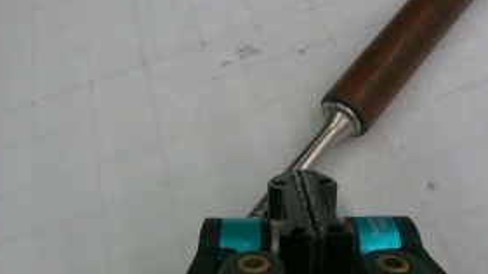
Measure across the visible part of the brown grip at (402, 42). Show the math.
Physical size ≈ 1.6 cm
Edge pixels: (384, 28), (423, 59)
Apparent size = √((423 - 384)² + (59 - 28)²) = 50 px
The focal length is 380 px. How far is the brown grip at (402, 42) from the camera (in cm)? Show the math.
Depth = focal length · physical size / apparent size = 380 · 1.6 / 50 = 12.2 cm
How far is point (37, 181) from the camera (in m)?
0.133
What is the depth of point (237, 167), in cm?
12.1
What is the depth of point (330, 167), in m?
0.116
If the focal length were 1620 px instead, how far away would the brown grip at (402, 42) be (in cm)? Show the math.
Depth = focal length · physical size / apparent size = 1620 · 1.6 / 50 = 51.8 cm
